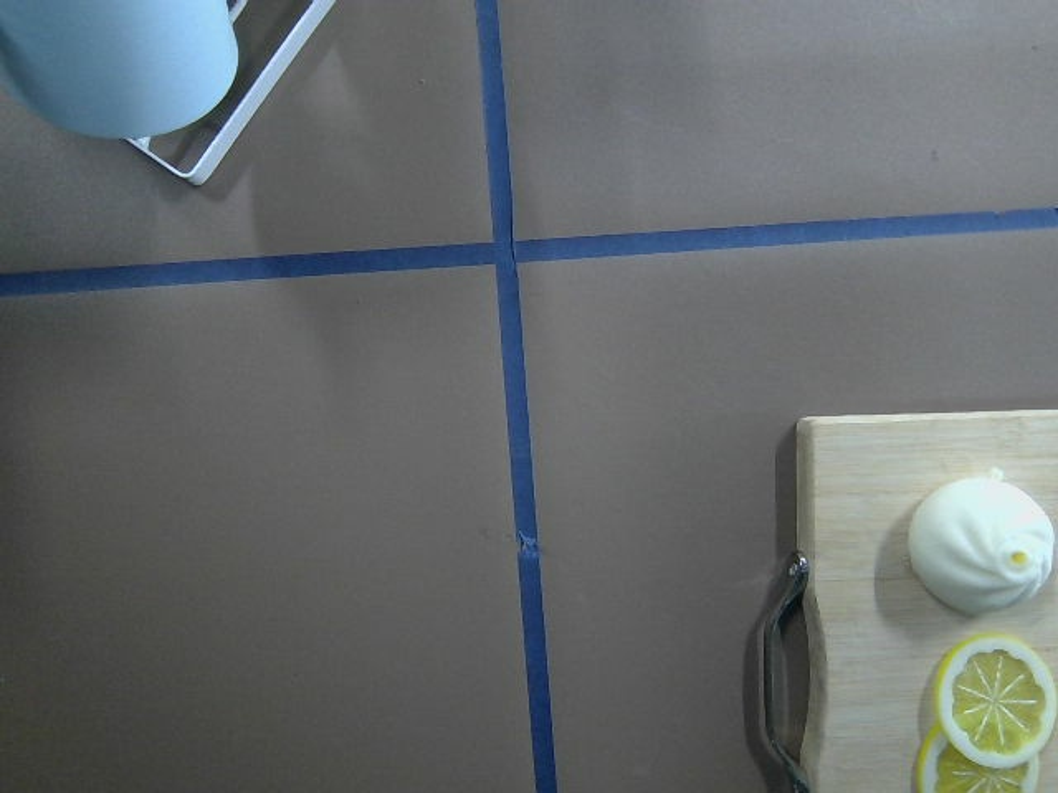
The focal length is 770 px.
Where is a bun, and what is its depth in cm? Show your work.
Position in the image: (984, 542)
Opposite edges: (959, 479), (1002, 607)
Apparent span = √((1002 − 959)² + (607 − 479)²) = 135 px
Physical span ≈ 5.6 cm
Depth = focal length × physical span / apparent span = 770 × 5.6 / 135 = 31.9 cm
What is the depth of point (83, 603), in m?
0.34
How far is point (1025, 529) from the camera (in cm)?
31.8
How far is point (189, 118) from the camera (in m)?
0.26
